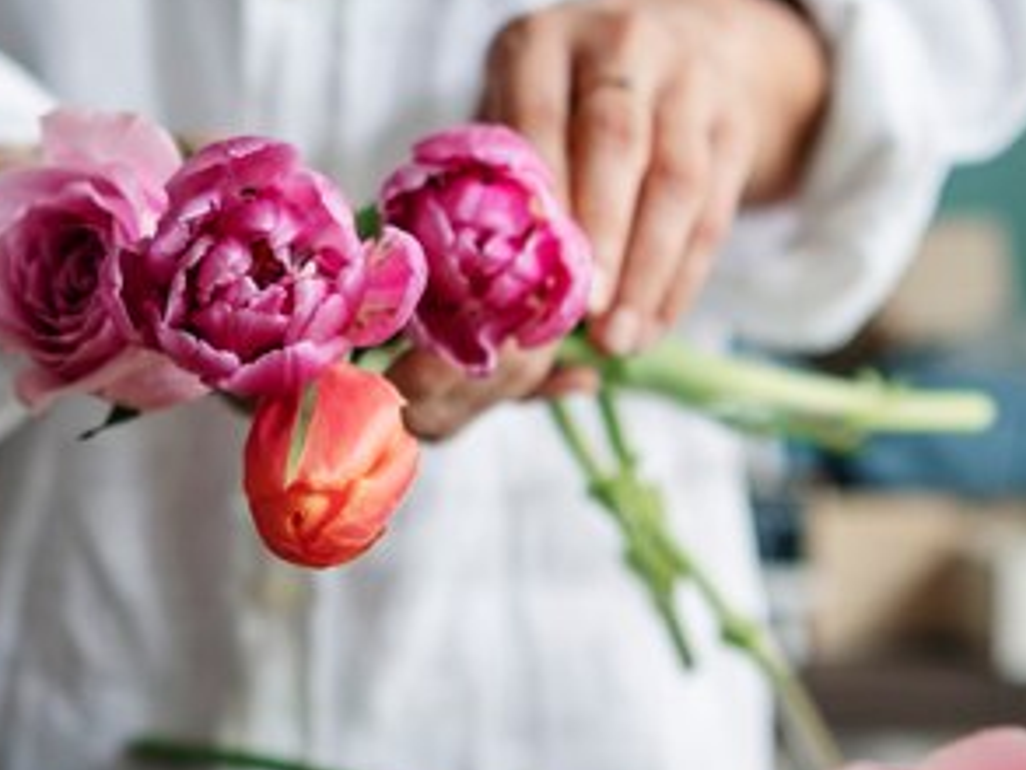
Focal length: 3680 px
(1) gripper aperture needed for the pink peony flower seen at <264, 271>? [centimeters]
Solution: 7.1 cm
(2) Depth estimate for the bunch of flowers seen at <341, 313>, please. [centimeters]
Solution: 88.9 cm
